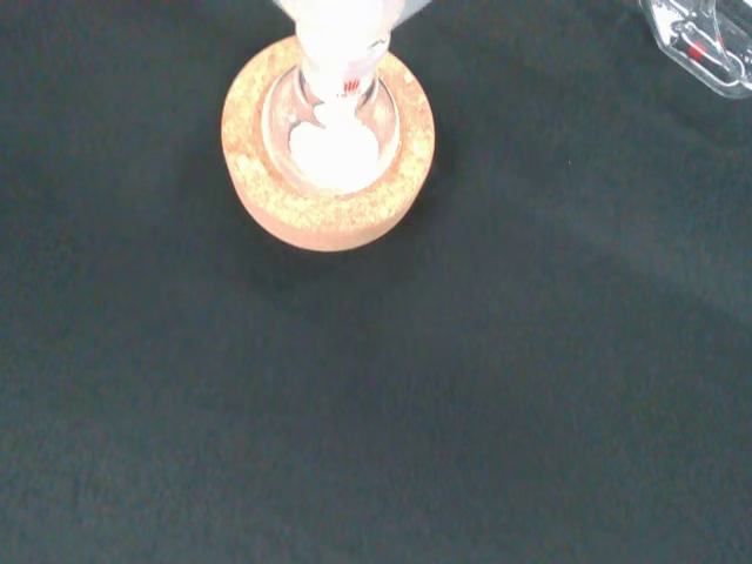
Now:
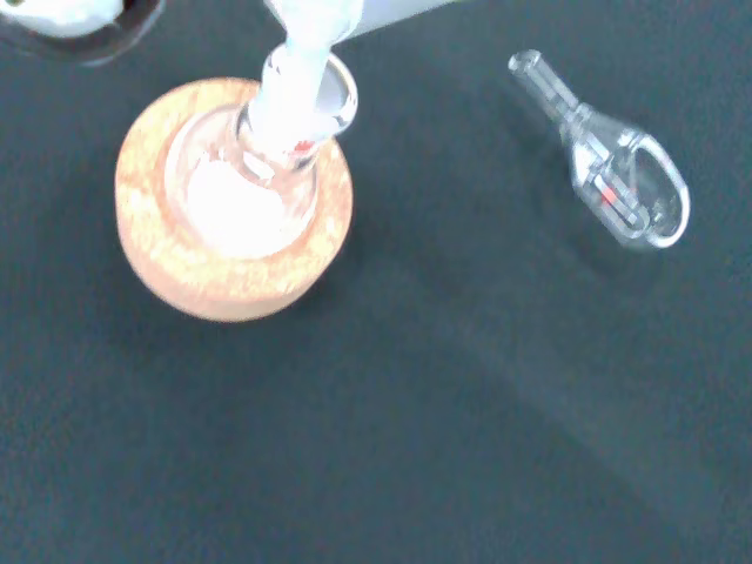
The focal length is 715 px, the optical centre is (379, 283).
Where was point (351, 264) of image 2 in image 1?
[446, 177]
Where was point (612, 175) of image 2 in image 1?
[697, 29]
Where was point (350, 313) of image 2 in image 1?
[453, 222]
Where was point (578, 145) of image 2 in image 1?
[657, 5]
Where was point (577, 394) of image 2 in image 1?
[691, 254]
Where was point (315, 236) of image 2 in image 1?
[405, 161]
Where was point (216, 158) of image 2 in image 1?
[302, 111]
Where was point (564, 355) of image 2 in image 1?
[672, 220]
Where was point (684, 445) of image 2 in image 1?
out of view
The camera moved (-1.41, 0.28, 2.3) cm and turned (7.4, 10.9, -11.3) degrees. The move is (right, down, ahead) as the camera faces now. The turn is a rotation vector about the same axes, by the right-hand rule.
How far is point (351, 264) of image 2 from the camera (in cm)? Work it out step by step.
Same point in image 1: (446, 177)
Lens distortion: small
Corrected for the turn = (446, 177) rotated by (-7.4, -10.9, 11.3) degrees = (320, 272)
Parallax in x = 320 − 351 = -31 px
Pixels from centre = 320 − 379 = -59 px
Depth = (focal length × move right − pixels from centre × move ahead) / parallax = (715 × (-1.41) − (-59) × 2.3) / (-31) = (-1008.15 − (-135.7)) / (-31) = -872.45 / (-31) = 28.1 cm
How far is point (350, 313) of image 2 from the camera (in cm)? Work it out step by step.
Same point in image 1: (453, 222)
Lens distortion: small
Corrected for the turn = (453, 222) rotated by (-7.4, -10.9, 11.3) degrees = (319, 316)
Parallax in x = 319 − 350 = -31 px
Pixels from centre = 319 − 379 = -60 px
Depth = (focal length × move right − pixels from centre × move ahead) / parallax = (715 × (-1.41) − (-60) × 2.3) / (-31) = (-1008.15 − (-138)) / (-31) = -870.15 / (-31) = 28.1 cm
